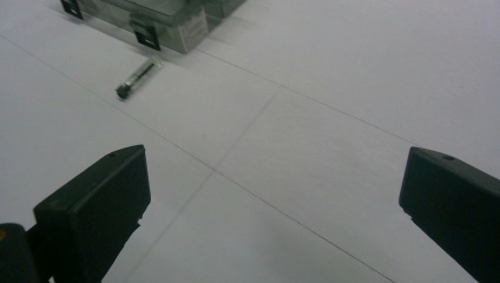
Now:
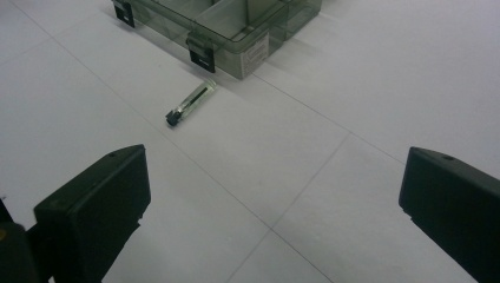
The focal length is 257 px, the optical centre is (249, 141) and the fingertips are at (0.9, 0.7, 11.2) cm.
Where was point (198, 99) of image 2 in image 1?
[146, 74]
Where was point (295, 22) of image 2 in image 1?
[231, 3]
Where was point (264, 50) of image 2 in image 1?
[203, 25]
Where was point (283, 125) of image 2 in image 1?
[224, 87]
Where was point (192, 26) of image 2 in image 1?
[133, 8]
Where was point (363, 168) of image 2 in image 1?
[294, 112]
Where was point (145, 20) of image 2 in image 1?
[93, 12]
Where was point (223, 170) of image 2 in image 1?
[171, 129]
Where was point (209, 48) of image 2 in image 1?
[150, 26]
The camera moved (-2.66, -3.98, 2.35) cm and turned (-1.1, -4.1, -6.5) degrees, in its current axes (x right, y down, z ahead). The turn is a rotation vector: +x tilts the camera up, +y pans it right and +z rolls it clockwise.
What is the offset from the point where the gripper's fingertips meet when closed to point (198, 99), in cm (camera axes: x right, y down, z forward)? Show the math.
In image 1: (146, 74)
Lens distortion: small
Without the rotation = (146, 74) rotated by (1.1, 4.1, 6.5) degrees = (175, 60)
Disparity in y = 60 - 99 = -39 px
Pixels from centre = 60 - 141 = -81 px
Depth = (focal length * move down - pixels from centre * move ahead) / disparity = (257 * (-3.98) - (-81) * 2.35) / (-39) = (-1022.86 - (-190.35)) / (-39) = -832.51 / (-39) = 21.3 cm
Right of the camera = (x - centre x) * depth / focal length = (198 - 249) * 21.3 / 257 = -4.2 cm
Down from the camera = (y - centre y) * depth / focal length = (99 - 141) * 21.3 / 257 = -3.5 cm
From the fingertips = (right, down, depth) - fingertips = (-4.2, -3.5, 21.3) - (0.9, 0.7, 11.2) = (-5.1, -4.2, 10.1) cm
Would the fingertips close on that exact spot? no
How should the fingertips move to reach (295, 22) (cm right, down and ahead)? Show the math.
In image 1: (231, 3)
Lens distortion: small
Without the rotation = (231, 3) rotated by (1.1, 4.1, 6.5) degrees = (265, -3)
Disparity in x = 265 - 295 = -30 px
Pixels from centre = 265 - 249 = 16 px
Depth = (focal length * move right - pixels from centre * move ahead) / disparity = (257 * (-2.66) - 16 * 2.35) / (-30) = (-683.62 - 37.6) / (-30) = -721.22 / (-30) = 24.0 cm
Right of the camera = (x - centre x) * depth / focal length = (295 - 249) * 24.0 / 257 = 4.3 cm
Down from the camera = (y - centre y) * depth / focal length = (22 - 141) * 24.0 / 257 = -11.1 cm
From the fingertips = (right, down, depth) - fingertips = (4.3, -11.1, 24.0) - (0.9, 0.7, 11.2) = (3.4, -11.8, 12.8) cm
Would the fingertips close on that exact spot? no
